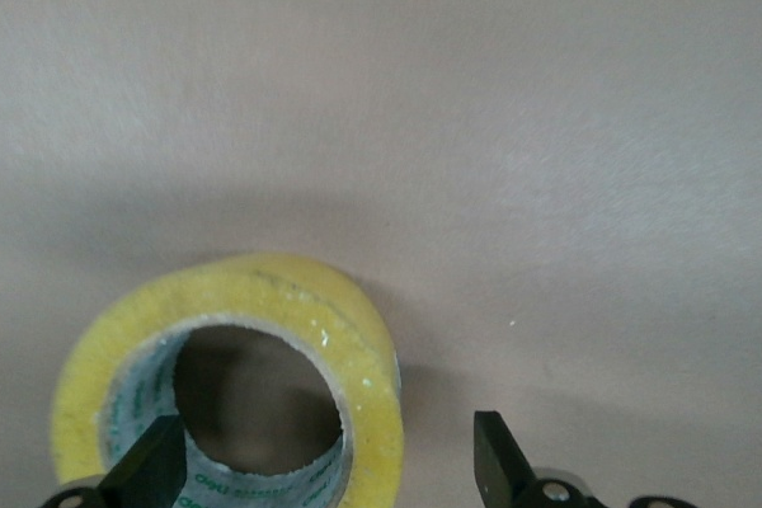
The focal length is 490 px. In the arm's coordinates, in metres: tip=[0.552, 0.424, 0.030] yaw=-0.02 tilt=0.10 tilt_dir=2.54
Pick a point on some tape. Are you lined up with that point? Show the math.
Tape: pixel (335, 501)
Where the gripper would land: (339, 394)
Error right in the picture ≈ 0.004 m
Error up in the picture ≈ -0.015 m
Picture right, in the arm's axes = (cos(yaw), sin(yaw)) = (cos(-0.02), sin(-0.02)) = (1.000, -0.020)
Picture up, in the arm's axes = (-sin(yaw), cos(yaw)) = (0.020, 1.000)
Move = error right × picture right + error up × picture up = 0.004 × (1.000, -0.020) + (-0.015) × (0.020, 1.000) = (0.004, -0.015) m
Target = tip + move = (0.552, 0.424) + (0.004, -0.015) = (0.556, 0.409) m
Length of the move = √(0.004² + (-0.015)²) = 0.016 m
Lined up (within 0.02 m)? 0.016 < 0.02, so yes
